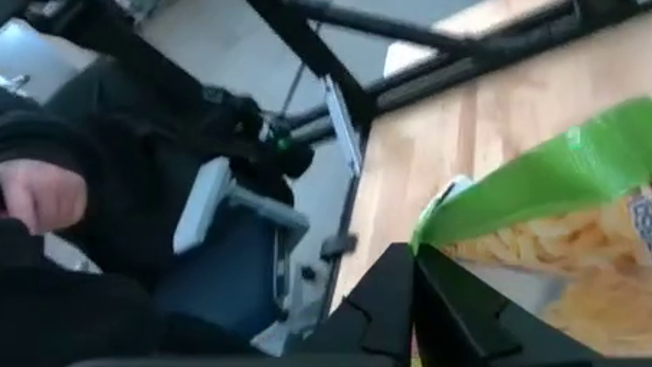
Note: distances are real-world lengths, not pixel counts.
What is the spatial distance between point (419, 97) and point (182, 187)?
0.80m

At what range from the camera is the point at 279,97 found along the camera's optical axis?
3.06 m

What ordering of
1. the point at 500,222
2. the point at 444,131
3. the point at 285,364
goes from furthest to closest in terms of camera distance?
the point at 444,131
the point at 500,222
the point at 285,364

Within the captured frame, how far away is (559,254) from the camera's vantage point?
4.03 inches

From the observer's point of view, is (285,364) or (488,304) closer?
(285,364)

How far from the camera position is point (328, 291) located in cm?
59.1

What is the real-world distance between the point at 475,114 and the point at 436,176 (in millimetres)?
101

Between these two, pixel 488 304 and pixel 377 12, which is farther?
pixel 377 12

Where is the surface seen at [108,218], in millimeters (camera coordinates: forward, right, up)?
(1346, -602, -96)

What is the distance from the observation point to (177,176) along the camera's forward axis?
127.1 centimetres

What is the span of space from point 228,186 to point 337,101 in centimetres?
56.1

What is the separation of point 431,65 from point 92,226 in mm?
1087

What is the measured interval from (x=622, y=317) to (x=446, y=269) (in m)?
0.06

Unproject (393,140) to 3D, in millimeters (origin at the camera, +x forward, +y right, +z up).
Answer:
(686, 102, 64)

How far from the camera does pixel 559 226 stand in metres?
0.10

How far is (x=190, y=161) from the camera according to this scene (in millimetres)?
1247

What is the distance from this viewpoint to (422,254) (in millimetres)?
96

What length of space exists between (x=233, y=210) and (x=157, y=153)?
0.26 meters

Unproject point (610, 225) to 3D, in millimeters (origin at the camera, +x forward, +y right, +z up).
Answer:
(100, 65, -9)

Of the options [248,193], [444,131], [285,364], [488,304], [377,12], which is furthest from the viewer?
[377,12]

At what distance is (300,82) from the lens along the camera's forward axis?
10.064 feet

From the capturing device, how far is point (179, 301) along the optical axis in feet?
4.39

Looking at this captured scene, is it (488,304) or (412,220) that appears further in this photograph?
(412,220)
